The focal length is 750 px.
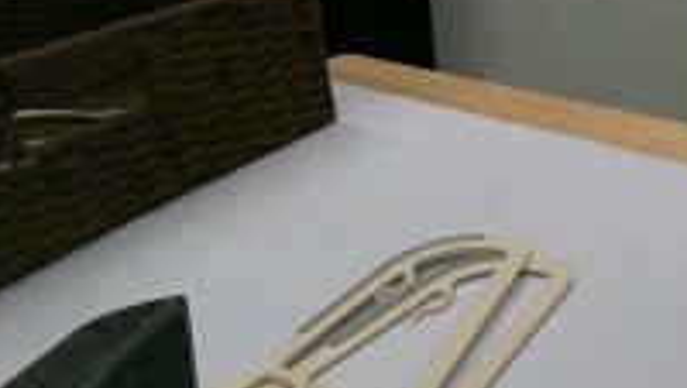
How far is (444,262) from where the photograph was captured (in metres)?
0.416

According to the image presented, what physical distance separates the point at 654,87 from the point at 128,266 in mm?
1357

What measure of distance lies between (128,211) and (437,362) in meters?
0.264

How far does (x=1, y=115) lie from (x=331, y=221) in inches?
7.47

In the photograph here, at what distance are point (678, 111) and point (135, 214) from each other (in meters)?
1.322

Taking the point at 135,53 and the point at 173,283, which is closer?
the point at 173,283

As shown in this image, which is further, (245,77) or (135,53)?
(245,77)

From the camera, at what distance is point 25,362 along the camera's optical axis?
16.23 inches

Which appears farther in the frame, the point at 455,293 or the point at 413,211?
the point at 413,211

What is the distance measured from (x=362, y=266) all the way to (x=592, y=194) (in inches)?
5.88

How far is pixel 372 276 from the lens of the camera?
413mm

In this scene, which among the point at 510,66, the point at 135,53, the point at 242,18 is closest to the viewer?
the point at 135,53

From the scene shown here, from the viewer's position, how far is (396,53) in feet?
5.423

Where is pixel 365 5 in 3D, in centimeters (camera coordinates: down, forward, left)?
(-37.5, 156.0, -5.3)

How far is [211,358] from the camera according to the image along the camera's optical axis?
383 mm

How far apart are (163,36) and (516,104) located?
0.287m

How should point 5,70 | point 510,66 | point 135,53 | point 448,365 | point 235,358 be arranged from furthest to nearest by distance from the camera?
point 510,66
point 135,53
point 5,70
point 235,358
point 448,365

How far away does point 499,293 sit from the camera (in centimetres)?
37.5

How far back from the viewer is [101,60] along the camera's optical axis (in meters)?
0.483

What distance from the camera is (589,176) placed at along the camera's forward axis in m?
0.467

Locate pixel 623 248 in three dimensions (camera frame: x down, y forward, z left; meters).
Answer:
(0.029, 0.392, -0.154)

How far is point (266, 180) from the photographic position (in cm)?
54.7

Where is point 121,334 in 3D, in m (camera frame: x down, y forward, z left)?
(0.015, 0.084, 0.023)
